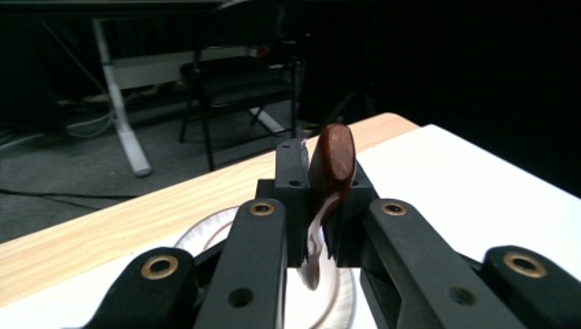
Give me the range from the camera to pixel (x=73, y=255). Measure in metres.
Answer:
0.332
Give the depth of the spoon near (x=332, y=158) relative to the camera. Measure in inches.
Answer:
3.0
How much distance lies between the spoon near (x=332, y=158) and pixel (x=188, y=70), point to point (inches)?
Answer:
51.2
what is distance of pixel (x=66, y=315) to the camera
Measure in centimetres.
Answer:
26.1
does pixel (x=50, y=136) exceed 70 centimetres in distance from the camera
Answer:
Yes
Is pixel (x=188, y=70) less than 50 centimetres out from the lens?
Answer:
No
